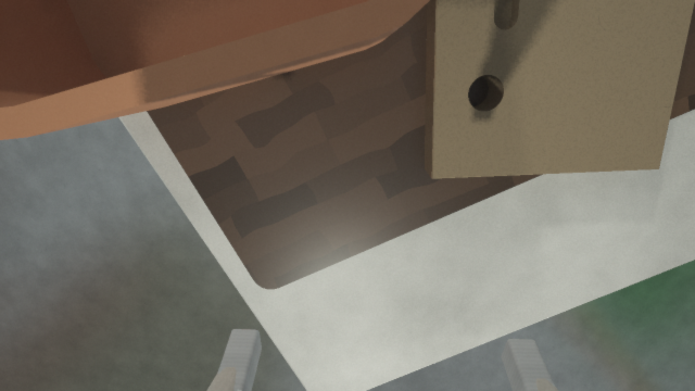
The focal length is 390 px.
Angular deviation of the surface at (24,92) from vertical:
0°
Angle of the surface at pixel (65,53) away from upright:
0°
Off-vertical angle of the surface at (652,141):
90°
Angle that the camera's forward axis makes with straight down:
18°
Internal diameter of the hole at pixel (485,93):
1.5 cm
